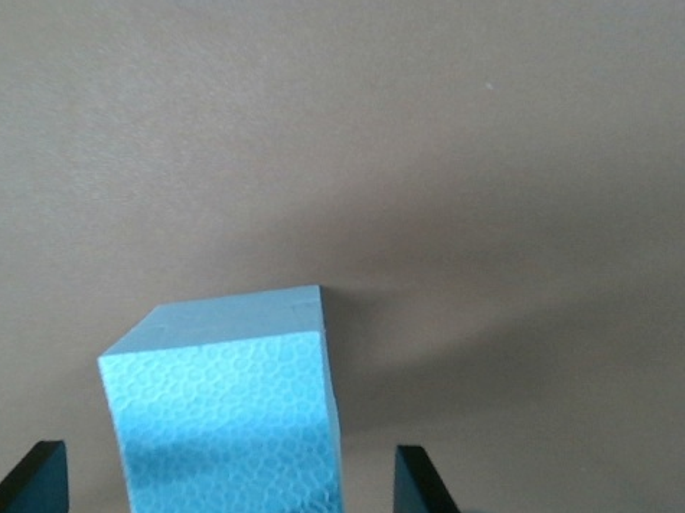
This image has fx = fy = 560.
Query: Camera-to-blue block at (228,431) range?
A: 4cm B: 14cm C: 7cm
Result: B
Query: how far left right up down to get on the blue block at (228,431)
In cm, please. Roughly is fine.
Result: 0cm to the left / 2cm up
